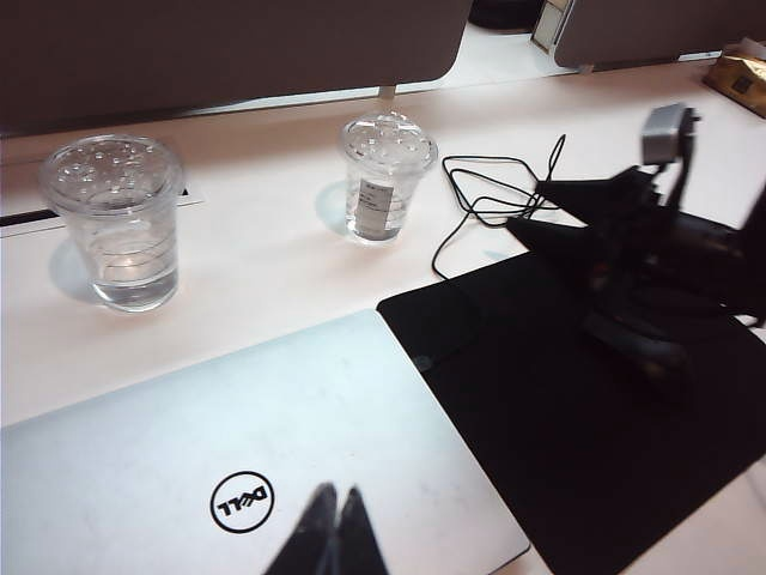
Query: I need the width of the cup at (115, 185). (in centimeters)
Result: 8.6 centimeters.
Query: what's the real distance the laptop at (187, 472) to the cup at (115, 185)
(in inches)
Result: 8.2 inches.
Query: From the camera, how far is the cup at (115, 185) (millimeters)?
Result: 390 millimeters.
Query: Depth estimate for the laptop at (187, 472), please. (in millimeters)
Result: 364 millimeters.
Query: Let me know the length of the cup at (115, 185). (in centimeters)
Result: 13.8 centimeters.
